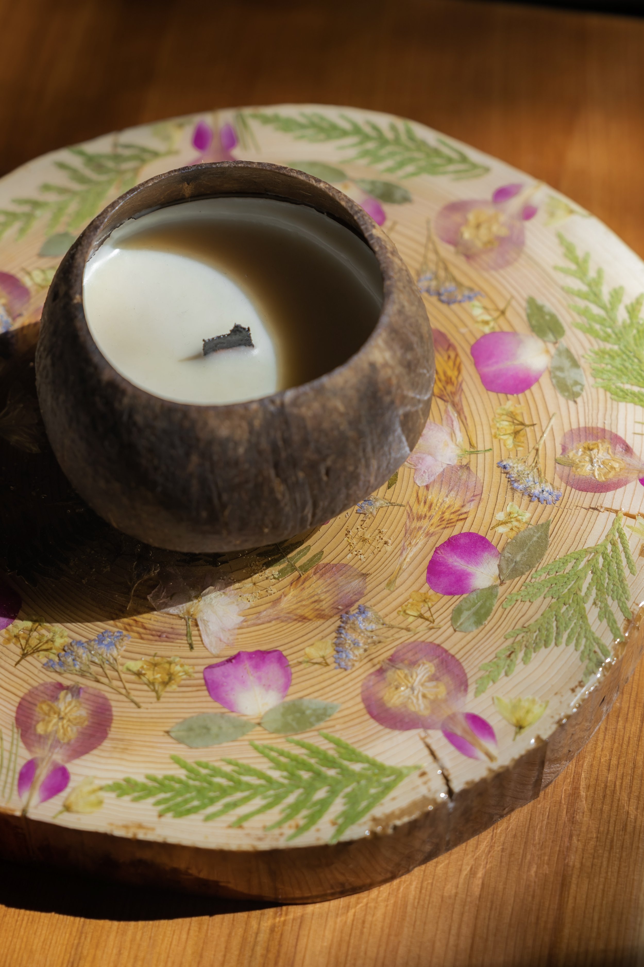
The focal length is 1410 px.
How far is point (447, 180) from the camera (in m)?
0.54
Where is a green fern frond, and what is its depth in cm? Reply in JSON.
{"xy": [269, 790], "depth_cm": 40.9}
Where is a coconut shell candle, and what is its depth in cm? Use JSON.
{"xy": [233, 431], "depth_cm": 38.9}
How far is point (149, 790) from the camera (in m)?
0.41
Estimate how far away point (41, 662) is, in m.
0.43
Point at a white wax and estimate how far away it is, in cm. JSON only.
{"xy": [196, 305], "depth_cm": 45.2}
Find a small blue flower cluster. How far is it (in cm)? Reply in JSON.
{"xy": [88, 654], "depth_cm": 43.4}
